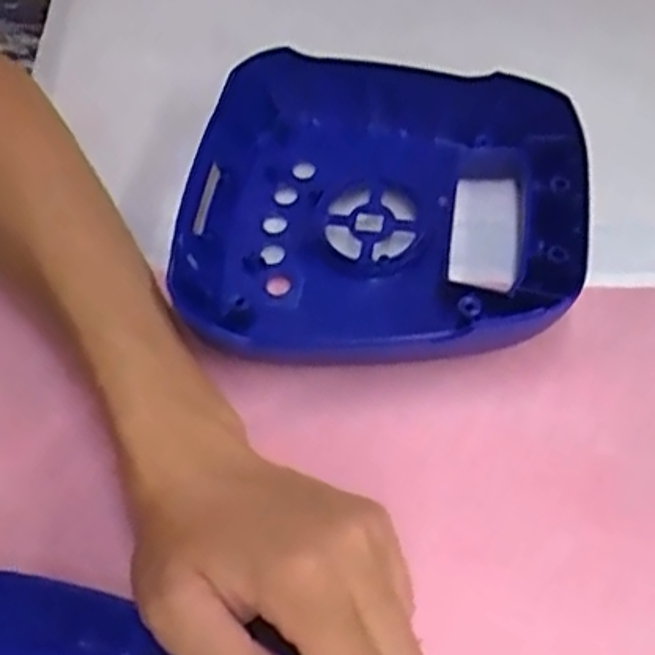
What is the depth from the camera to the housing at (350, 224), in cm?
41.1
